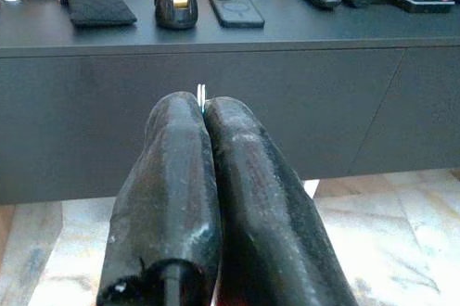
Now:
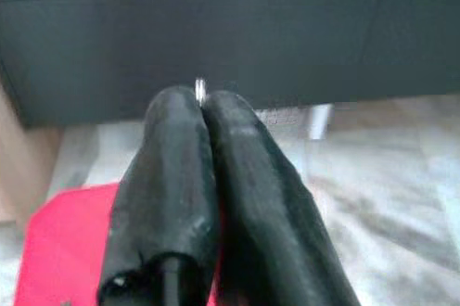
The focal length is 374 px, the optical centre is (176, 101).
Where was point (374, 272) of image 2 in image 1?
out of view
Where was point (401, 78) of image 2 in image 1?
[399, 152]
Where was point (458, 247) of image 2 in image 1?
out of view
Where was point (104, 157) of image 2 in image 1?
[68, 231]
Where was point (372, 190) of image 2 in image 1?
[366, 268]
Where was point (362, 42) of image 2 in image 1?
[367, 117]
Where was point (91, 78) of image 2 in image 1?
[68, 149]
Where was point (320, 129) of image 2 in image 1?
hidden
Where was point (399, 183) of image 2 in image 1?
[391, 259]
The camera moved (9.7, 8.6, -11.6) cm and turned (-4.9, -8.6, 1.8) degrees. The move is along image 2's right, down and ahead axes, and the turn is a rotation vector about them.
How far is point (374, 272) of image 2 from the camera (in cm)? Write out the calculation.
Match in image 1: out of view, so can't triangulate
Depth ≈ 82.1 cm
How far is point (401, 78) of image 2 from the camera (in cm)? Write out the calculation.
Match in image 1: (399, 152)
Lens distortion: small
Without the rotation = (399, 152) rotated by (4.9, 8.6, -1.8) degrees = (482, 115)
Disparity in x = 482 − 401 = 81 px
Pixels from centre = 482 − 176 = 306 px
Depth = (focal length × move right − pixels from centre × move ahead) ÷ disparity = (374 × 9.7 − 306 × (-11.6)) ÷ 81 = (3627.8 − (-3549.6)) ÷ 81 = 7177.4 ÷ 81 = 88.6 cm
